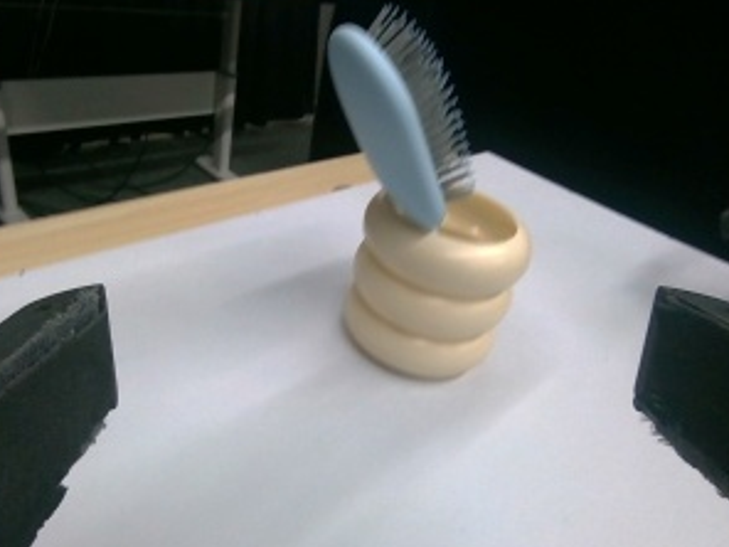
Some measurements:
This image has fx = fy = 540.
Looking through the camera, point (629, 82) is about 129.8 cm away.
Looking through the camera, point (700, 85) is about 121.1 cm away.
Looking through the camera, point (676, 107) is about 125.2 cm away.
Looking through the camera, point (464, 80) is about 157.8 cm away.
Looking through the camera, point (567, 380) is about 38.0 cm away.
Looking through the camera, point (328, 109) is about 169.2 cm away.
